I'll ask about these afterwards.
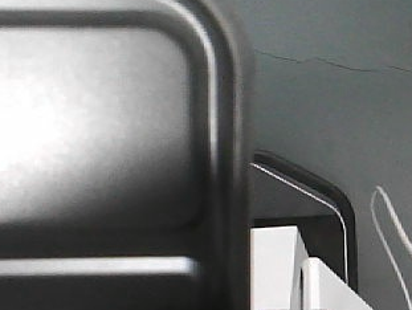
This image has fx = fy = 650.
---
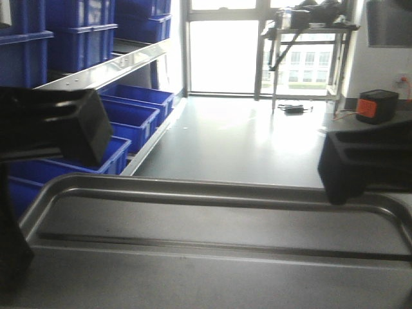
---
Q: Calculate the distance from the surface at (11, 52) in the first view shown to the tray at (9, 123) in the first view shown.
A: 1.4 centimetres
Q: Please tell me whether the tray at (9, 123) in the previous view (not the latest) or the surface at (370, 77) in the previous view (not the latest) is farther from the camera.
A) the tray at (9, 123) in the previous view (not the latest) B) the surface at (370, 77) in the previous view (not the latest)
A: B) the surface at (370, 77) in the previous view (not the latest)
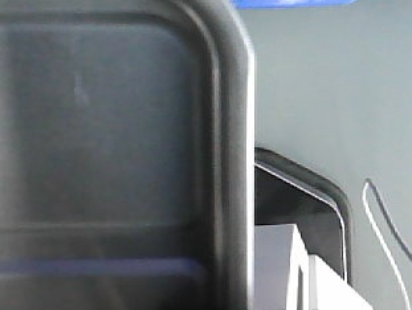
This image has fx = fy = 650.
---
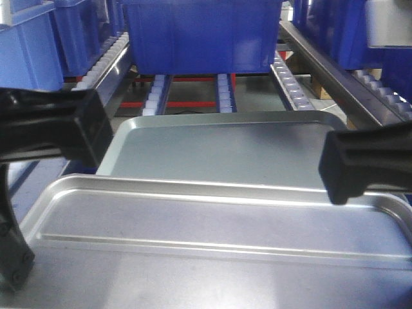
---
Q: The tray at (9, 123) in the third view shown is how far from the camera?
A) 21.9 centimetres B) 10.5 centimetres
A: B) 10.5 centimetres
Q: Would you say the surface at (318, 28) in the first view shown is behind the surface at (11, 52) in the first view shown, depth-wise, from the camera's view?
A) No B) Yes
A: B) Yes
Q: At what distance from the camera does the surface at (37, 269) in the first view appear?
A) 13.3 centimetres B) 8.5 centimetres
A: A) 13.3 centimetres
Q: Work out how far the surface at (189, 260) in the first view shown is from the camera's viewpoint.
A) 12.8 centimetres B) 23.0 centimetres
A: A) 12.8 centimetres
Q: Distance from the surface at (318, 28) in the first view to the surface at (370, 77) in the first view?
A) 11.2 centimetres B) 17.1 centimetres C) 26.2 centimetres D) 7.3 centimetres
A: A) 11.2 centimetres
